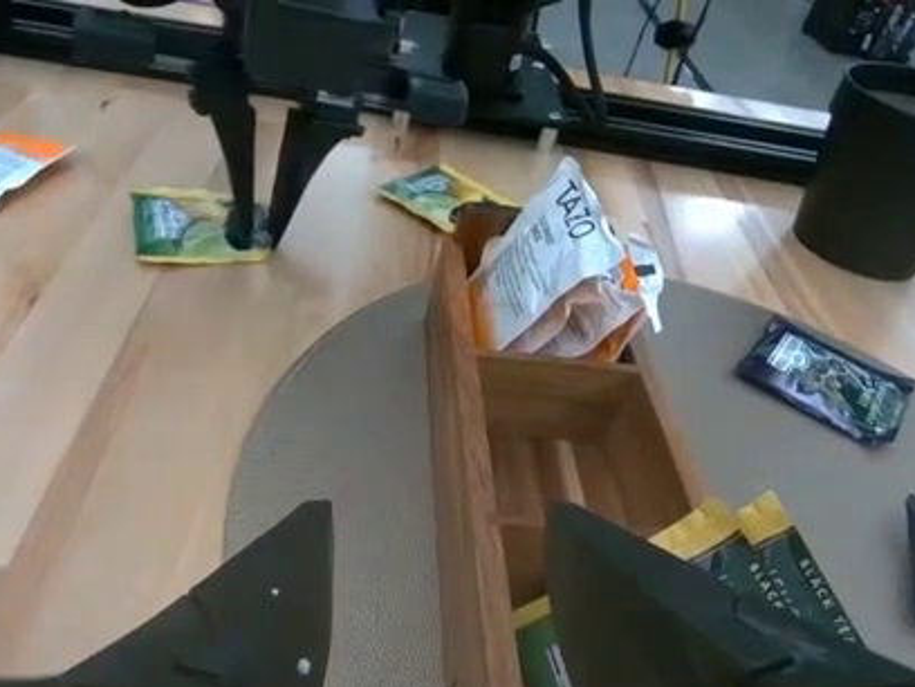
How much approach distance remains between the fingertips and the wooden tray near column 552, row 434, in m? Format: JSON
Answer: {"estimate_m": 0.175}
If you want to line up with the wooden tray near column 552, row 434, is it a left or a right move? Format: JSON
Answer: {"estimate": "right"}
